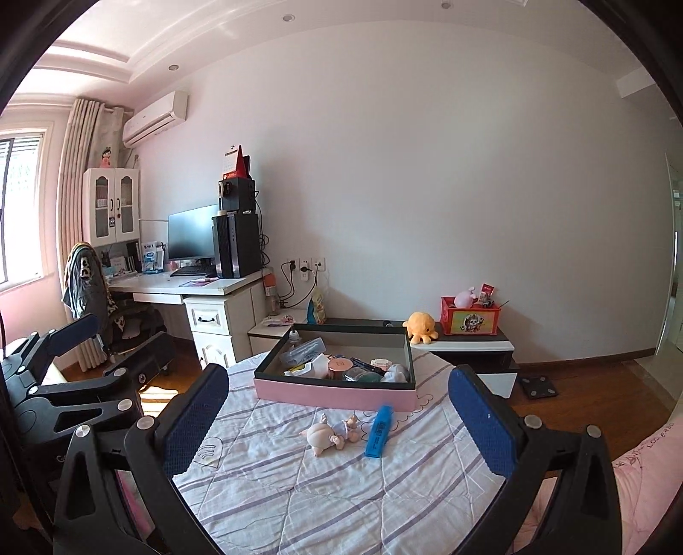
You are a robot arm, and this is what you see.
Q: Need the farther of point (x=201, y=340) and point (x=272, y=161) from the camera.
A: The farther one is point (x=272, y=161).
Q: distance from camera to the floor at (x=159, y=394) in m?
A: That's 1.42 metres.
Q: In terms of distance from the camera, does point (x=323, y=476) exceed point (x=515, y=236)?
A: no
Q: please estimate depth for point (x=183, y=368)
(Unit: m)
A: 1.76 metres or so.
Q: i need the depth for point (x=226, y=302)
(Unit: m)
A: 1.25 metres.
